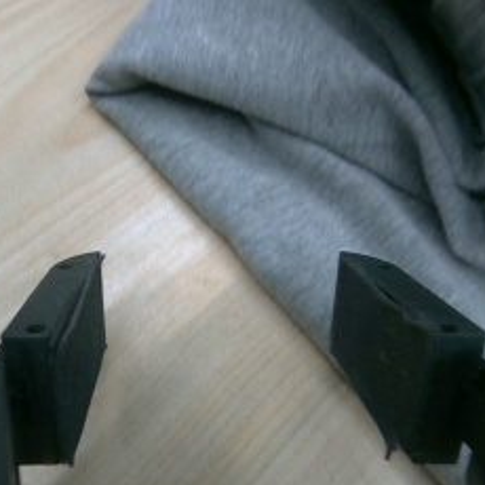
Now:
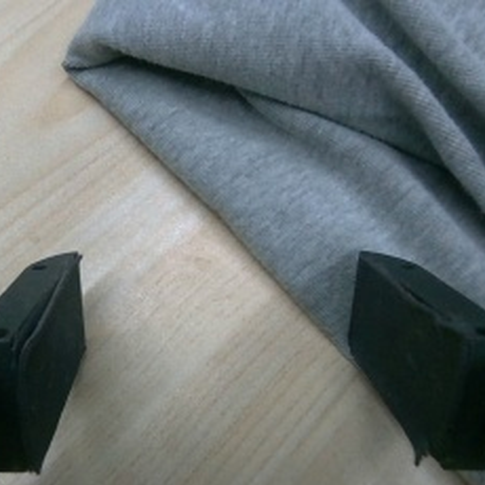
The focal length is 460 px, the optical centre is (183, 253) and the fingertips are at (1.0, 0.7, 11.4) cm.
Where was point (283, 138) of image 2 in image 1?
[287, 171]
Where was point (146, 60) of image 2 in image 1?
[170, 87]
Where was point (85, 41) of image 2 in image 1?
[112, 67]
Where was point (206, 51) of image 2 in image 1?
[230, 79]
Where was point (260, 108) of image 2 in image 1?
[269, 141]
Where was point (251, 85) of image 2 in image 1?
[269, 112]
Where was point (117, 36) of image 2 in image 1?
[144, 64]
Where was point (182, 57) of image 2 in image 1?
[206, 85]
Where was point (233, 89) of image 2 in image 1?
[245, 121]
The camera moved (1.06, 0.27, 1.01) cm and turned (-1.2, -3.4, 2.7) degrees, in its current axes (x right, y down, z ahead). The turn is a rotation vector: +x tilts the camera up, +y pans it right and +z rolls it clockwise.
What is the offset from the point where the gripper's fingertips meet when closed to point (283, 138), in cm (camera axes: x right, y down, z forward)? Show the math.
Same point in image 1: (287, 171)
Lens distortion: small
Corrected for the turn = (287, 171) rotated by (1.2, 3.4, -2.7) degrees = (312, 154)
Shift in x = 312 - 283 = 29 px
Pixels from centre = 312 - 183 = 129 px
Depth = (focal length * move right - pixels from centre * move ahead) / shift = (460 * 1.06 - 129 * 1.01) / 29 = (487.6 - 130.29) / 29 = 357.31 / 29 = 12.3 cm
Right of the camera = (x - centre x) * depth / focal length = (283 - 183) * 12.3 / 460 = 2.7 cm
Down from the camera = (y - centre y) * depth / focal length = (138 - 253) * 12.3 / 460 = -3.1 cm
Offset = (right, down, depth) - fingertips = (2.7, -3.1, 12.3) - (1.0, 0.7, 11.4) = (1.7, -3.8, 0.9) cm
Between the fingers? no
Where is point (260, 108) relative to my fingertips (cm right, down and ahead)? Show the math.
Same point in image 1: (269, 141)
Lens distortion: small
Corrected for the turn = (269, 141) rotated by (1.2, 3.4, -2.7) degrees = (292, 125)
Shift in x = 292 - 260 = 32 px
Pixels from centre = 292 - 183 = 109 px
Depth = (focal length * move right - pixels from centre * move ahead) / shift = (460 * 1.06 - 109 * 1.01) / 32 = (487.6 - 110.09) / 32 = 377.51 / 32 = 11.8 cm
Right of the camera = (x - centre x) * depth / focal length = (260 - 183) * 11.8 / 460 = 2.0 cm
Down from the camera = (y - centre y) * depth / focal length = (108 - 253) * 11.8 / 460 = -3.7 cm
Offset = (right, down, depth) - fingertips = (2.0, -3.7, 11.8) - (1.0, 0.7, 11.4) = (1.0, -4.4, 0.4) cm
Between the fingers? no
